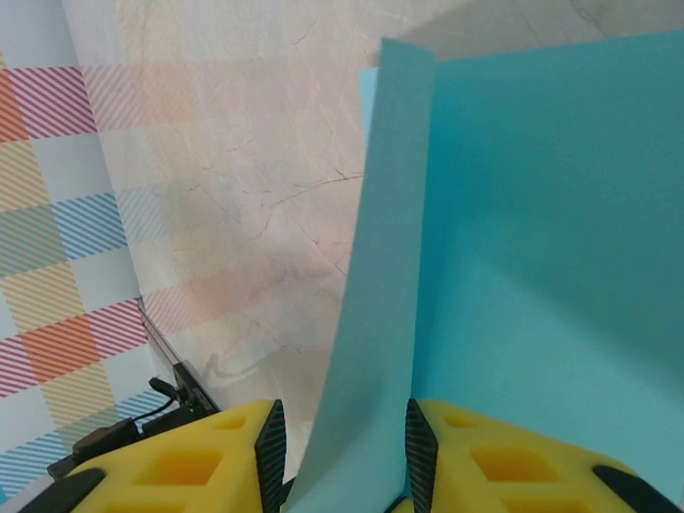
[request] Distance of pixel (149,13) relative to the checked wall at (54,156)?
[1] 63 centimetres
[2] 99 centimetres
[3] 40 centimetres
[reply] [3]
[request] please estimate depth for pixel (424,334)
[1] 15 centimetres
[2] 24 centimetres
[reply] [1]
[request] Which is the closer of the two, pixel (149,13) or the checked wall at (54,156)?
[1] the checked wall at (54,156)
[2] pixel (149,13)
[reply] [2]
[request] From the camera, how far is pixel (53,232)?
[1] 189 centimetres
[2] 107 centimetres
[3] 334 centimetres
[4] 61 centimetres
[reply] [4]
